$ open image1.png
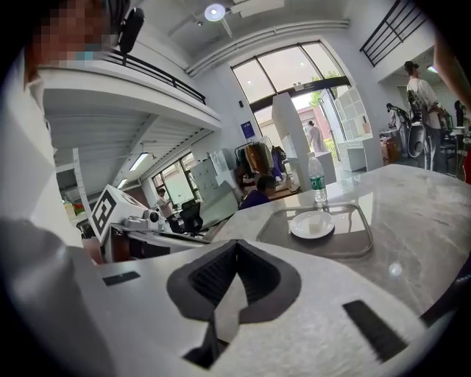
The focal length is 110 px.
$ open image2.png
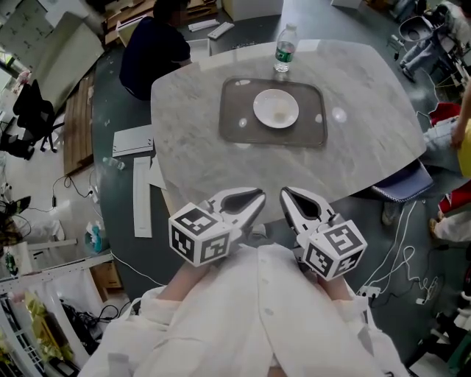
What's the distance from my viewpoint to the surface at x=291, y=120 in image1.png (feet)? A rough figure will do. About 5 ft.
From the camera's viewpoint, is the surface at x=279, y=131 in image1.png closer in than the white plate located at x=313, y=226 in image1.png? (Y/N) N.
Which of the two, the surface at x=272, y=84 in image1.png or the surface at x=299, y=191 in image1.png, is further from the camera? The surface at x=272, y=84 in image1.png.
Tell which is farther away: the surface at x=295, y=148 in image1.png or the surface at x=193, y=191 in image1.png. The surface at x=193, y=191 in image1.png.
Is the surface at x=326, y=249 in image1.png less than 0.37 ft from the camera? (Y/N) N.
